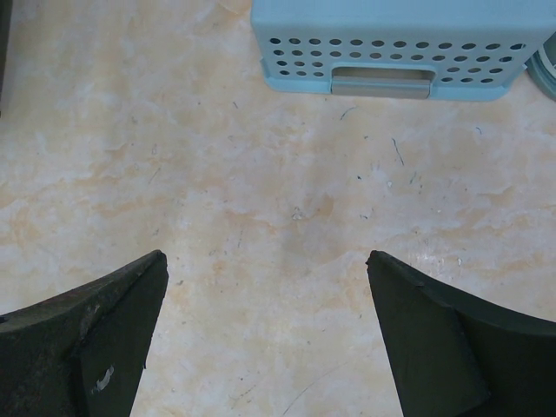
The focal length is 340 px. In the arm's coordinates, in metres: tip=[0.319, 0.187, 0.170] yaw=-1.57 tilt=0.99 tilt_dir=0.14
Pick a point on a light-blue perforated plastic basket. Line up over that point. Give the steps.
Light-blue perforated plastic basket: pixel (392, 35)
Where the gripper would land: (307, 251)
Offset right in the image ≈ 0.065 m
Offset up in the image ≈ 0.142 m
Image right, in the arm's axes = (cos(yaw), sin(yaw)) = (cos(-1.57), sin(-1.57)) = (0.001, -1.000)
Image up, in the arm's axes = (-sin(yaw), cos(yaw)) = (1.000, 0.001)
Move = offset right × image right + offset up × image up = 0.065 × (0.001, -1.000) + 0.142 × (1.000, 0.001) = (0.142, -0.065) m
Goal = tip + move = (0.319, 0.187) + (0.142, -0.065) = (0.461, 0.122) m
Distance to move = √(0.142² + (-0.065)²) = 0.156 m
Lined up before moving (within 0.02 m)? 0.156 ≥ 0.02, so no
